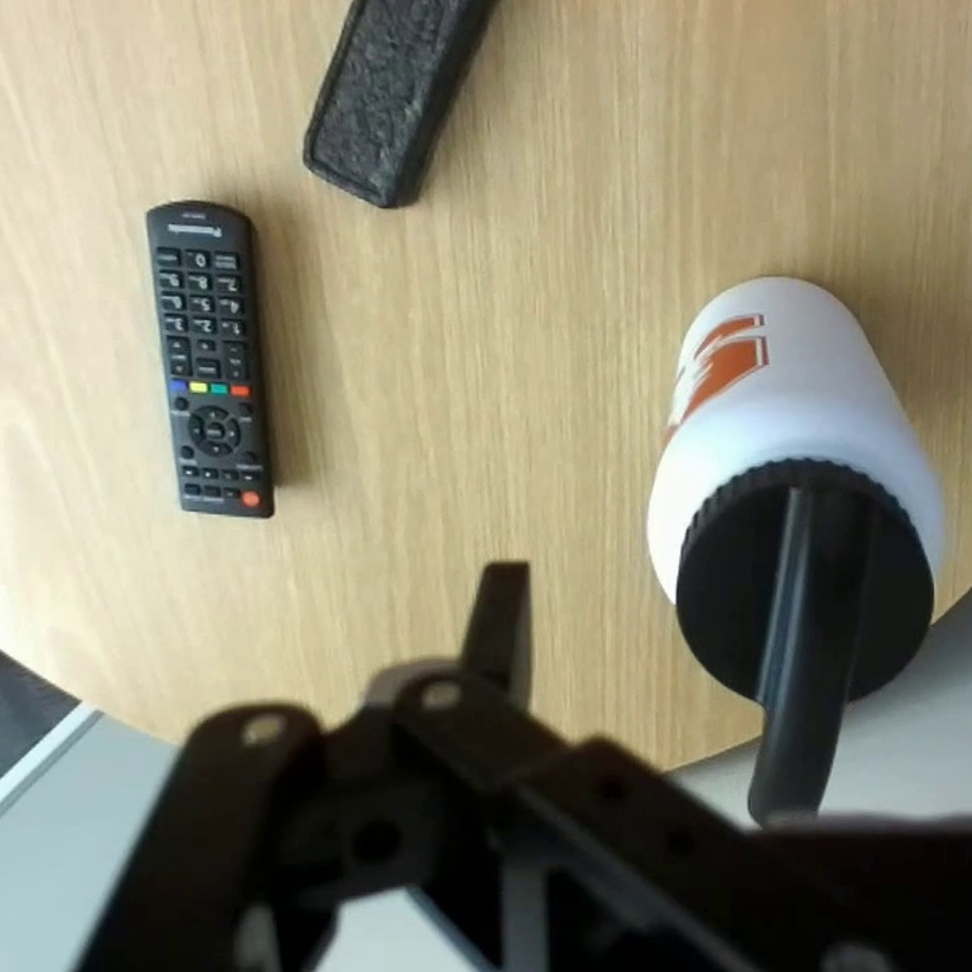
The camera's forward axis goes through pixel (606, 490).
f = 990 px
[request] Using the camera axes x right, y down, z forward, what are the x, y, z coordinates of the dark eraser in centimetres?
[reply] -10.6, -15.4, 43.2
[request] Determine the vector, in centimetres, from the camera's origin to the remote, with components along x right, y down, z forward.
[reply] -18.8, -11.8, 46.0
